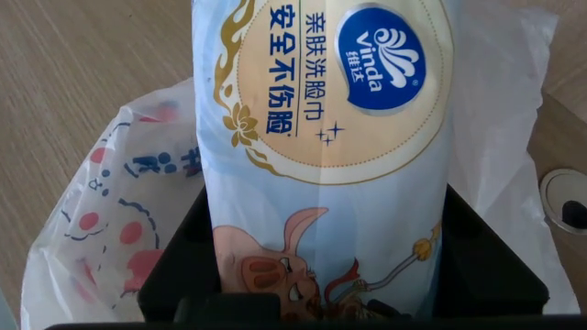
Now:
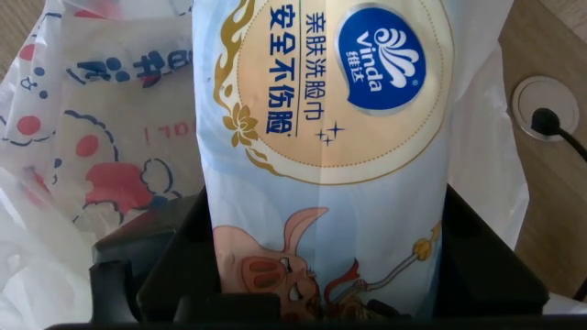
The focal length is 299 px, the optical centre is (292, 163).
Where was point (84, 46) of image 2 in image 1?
[142, 144]
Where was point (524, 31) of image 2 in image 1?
[541, 126]
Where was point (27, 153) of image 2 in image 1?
[82, 247]
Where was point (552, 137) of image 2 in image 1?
[584, 231]
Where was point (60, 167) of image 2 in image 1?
[104, 253]
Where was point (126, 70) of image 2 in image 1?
[174, 162]
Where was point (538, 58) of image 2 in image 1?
[559, 151]
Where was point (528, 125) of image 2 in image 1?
[559, 218]
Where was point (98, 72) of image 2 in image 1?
[149, 165]
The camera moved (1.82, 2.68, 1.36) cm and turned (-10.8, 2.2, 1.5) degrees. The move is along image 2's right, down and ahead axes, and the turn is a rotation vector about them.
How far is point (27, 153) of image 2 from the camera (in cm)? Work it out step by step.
Match in image 1: (82, 247)
Lens distortion: small
Corrected for the turn = (82, 247) rotated by (10.8, -2.2, -1.5) degrees = (74, 196)
Parallax in x = 74 - 27 = 47 px
Pixels from centre = 74 - 292 = -218 px
Depth = (focal length × move right - pixels from centre × move ahead) / parallax = (299 × 1.82 - (-218) × 1.36) / 47 = (544.18 - (-296.48)) / 47 = 840.66 / 47 = 17.9 cm
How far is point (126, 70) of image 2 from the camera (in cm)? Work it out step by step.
Match in image 1: (174, 162)
Lens distortion: small
Corrected for the turn = (174, 162) rotated by (10.8, -2.2, -1.5) degrees = (158, 108)
Parallax in y = 108 - 70 = 38 px
Pixels from centre = 108 - 163 = -55 px
Depth = (focal length × move down - pixels from centre × move ahead) / parallax = (299 × 2.68 - (-55) × 1.36) / 38 = (801.32 - (-74.8)) / 38 = 876.12 / 38 = 23.1 cm
